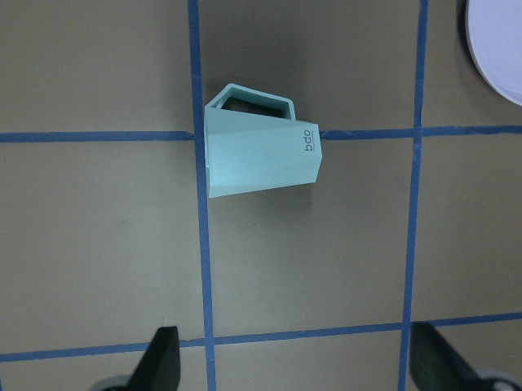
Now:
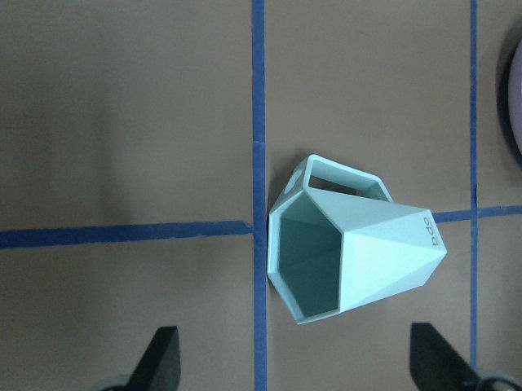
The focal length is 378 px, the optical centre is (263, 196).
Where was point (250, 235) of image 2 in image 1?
[192, 141]
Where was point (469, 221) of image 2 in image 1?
[411, 139]
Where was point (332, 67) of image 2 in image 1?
[259, 12]
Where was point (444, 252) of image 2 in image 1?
[320, 156]
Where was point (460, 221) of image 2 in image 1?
[399, 138]
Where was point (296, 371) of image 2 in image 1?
[230, 235]
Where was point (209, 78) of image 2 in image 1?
[157, 33]
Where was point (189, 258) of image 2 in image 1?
[149, 153]
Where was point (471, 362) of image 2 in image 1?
[406, 259]
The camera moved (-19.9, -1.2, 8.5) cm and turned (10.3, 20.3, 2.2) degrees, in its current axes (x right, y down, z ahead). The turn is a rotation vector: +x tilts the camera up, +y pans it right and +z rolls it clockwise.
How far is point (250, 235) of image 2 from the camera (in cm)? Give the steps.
Match in image 1: (192, 141)
Lens distortion: small
Corrected for the turn = (192, 141) rotated by (-10.3, -20.3, -2.2) degrees = (37, 213)
Shift in x = 37 - 250 = -213 px
Pixels from centre = 37 - 263 = -226 px
Depth = (focal length · move right - pixels from centre · move ahead) / shift = (378 · (-19.9) - (-226) · 8.5) / (-213) = (-7522.2 - (-1921)) / (-213) = -5601.2 / (-213) = 26.3 cm
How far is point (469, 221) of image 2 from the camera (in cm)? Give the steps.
Match in image 1: (411, 139)
Lens distortion: small
Corrected for the turn = (411, 139) rotated by (-10.3, -20.3, -2.2) degrees = (268, 207)
Shift in x = 268 - 469 = -201 px
Pixels from centre = 268 - 263 = 5 px
Depth = (focal length · move right - pixels from centre · move ahead) / shift = (378 · (-19.9) - 5 · 8.5) / (-201) = (-7522.2 - 42.5) / (-201) = -7564.7 / (-201) = 37.6 cm
